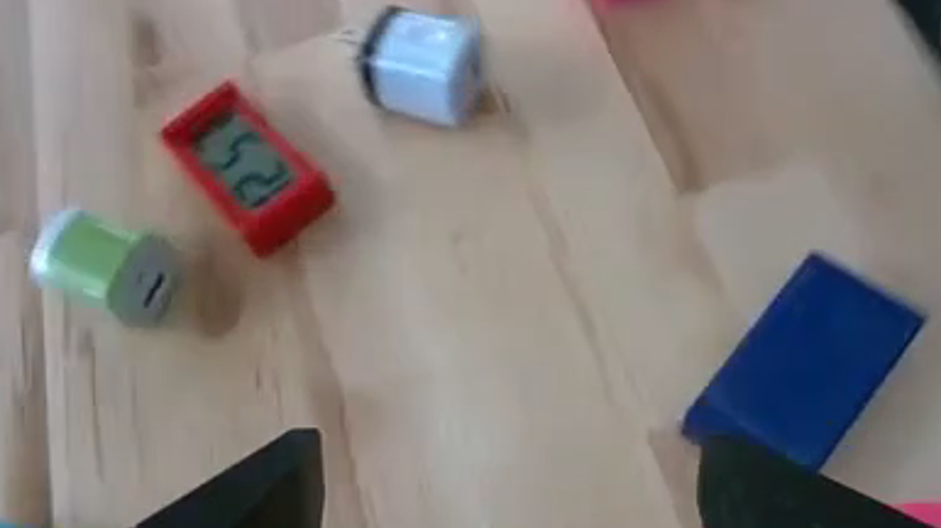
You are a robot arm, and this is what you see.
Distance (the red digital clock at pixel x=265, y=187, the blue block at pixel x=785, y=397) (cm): 18.1
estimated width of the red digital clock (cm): 3.4
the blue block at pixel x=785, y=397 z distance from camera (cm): 21.4
